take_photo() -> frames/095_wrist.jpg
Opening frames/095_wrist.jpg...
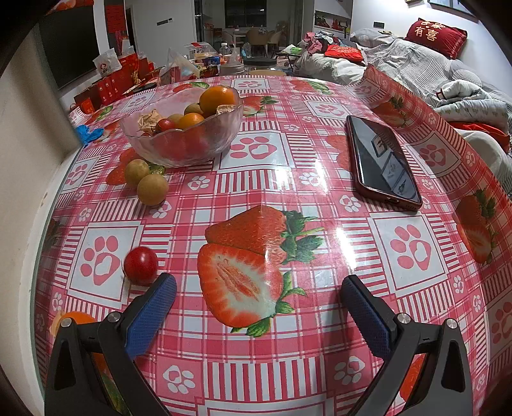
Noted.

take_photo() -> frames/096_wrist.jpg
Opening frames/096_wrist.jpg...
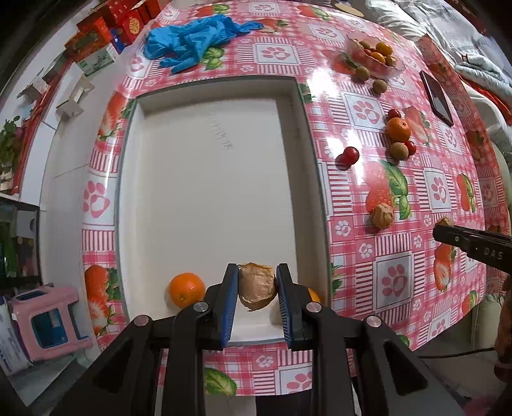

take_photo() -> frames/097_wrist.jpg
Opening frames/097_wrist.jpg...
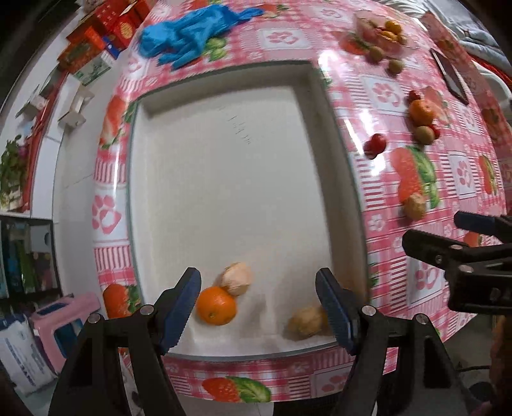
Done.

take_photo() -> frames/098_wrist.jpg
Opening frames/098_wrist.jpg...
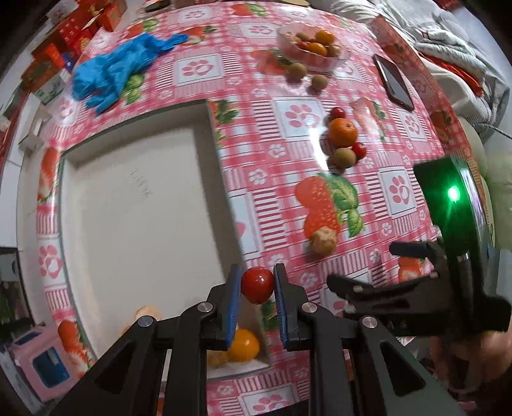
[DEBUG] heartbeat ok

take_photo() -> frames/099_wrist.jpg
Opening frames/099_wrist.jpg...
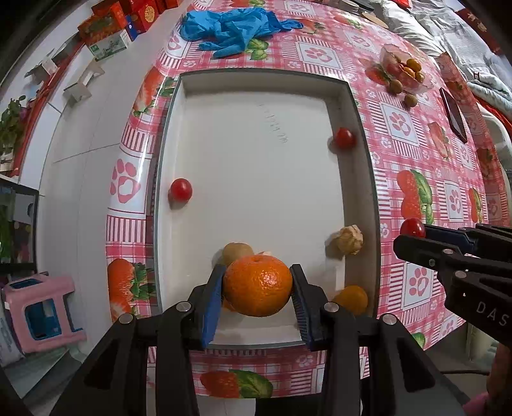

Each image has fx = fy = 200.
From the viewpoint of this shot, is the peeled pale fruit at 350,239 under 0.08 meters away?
No.

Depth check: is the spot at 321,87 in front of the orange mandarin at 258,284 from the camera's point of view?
No.

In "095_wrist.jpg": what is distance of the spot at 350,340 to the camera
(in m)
Around 0.092 meters.

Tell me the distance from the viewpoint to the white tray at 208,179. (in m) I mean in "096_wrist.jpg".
Around 0.211 meters.

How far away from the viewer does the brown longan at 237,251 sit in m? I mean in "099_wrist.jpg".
Around 0.170 meters.

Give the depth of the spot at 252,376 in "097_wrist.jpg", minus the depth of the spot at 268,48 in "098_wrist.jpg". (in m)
-0.073 meters.

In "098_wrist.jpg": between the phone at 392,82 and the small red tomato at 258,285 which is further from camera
The phone.

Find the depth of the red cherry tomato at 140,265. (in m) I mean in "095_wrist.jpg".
Around 0.103 meters.

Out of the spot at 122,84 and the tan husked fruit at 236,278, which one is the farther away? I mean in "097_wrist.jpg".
The spot at 122,84.

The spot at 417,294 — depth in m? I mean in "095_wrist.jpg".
Around 0.104 meters.

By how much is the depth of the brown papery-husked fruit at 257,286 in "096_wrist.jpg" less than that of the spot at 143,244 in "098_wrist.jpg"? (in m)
0.079 meters.

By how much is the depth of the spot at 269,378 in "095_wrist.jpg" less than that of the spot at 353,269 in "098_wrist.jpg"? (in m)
0.135 meters.

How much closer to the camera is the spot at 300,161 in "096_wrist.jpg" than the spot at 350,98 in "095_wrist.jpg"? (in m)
0.101 meters.

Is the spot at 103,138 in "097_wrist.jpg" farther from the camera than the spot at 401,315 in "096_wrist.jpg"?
No.

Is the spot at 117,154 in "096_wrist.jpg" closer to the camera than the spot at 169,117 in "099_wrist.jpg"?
No.

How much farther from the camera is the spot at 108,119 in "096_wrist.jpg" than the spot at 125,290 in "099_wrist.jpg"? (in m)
0.027 meters.

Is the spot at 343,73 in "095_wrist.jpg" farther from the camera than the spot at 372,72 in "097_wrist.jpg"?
Yes.

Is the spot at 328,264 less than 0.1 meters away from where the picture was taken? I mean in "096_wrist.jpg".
No.

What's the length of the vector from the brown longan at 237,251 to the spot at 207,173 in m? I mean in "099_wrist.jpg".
Around 0.088 meters.

